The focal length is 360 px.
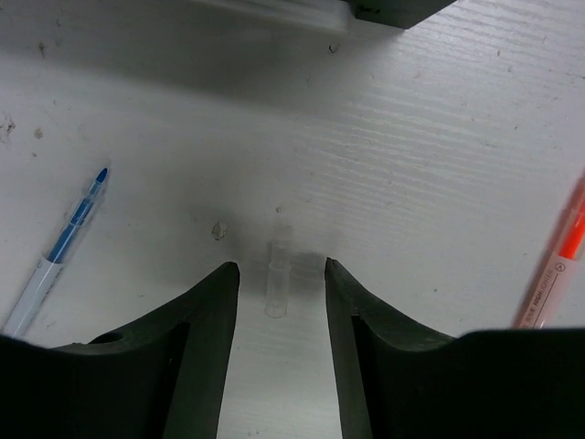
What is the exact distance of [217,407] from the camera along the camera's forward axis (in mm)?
100

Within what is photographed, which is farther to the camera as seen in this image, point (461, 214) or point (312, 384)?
point (312, 384)

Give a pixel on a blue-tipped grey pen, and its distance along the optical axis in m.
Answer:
[59, 247], 0.153 m

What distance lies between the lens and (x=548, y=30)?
0.414 feet

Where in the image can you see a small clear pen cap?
(278,282)

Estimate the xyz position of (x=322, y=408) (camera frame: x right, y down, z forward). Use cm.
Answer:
(1.4, 9.5, 18.3)

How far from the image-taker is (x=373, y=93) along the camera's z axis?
13.3 centimetres

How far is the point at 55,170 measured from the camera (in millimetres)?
142

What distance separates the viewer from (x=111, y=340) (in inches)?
2.85

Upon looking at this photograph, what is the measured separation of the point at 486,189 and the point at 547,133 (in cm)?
3.0

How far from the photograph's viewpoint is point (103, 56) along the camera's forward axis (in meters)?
0.129

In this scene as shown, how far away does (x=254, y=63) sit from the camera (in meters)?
0.130

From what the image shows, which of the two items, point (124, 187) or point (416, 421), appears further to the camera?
point (124, 187)

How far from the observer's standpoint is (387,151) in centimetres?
14.0

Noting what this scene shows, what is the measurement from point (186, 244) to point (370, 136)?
8.8 centimetres

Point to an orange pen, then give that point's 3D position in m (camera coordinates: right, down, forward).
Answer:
(558, 274), at (0.116, 0.023, 0.157)

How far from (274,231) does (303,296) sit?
3.4cm

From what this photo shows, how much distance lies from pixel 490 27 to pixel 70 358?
0.501ft

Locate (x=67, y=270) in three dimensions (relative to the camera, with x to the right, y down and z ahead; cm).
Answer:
(-10.0, 2.1, 15.7)

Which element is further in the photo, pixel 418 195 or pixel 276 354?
pixel 276 354
